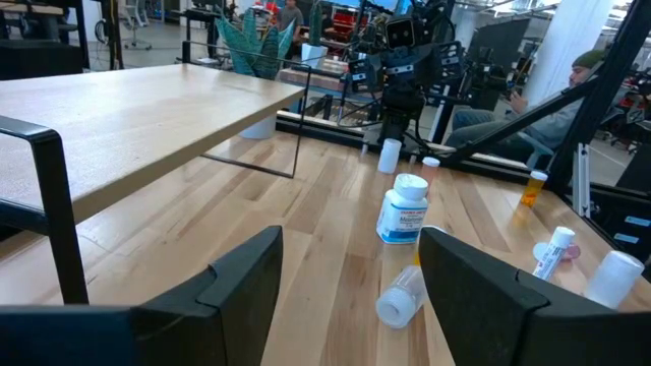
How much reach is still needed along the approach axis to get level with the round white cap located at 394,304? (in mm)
140 millimetres
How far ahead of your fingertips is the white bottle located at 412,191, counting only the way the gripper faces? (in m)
0.099 metres
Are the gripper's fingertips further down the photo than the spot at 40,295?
No
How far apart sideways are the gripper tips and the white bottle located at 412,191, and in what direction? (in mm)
43 millimetres right
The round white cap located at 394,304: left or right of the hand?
Right
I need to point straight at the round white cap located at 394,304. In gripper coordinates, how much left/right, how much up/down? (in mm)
48 millimetres right and 142 millimetres down
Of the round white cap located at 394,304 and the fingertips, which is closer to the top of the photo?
The fingertips
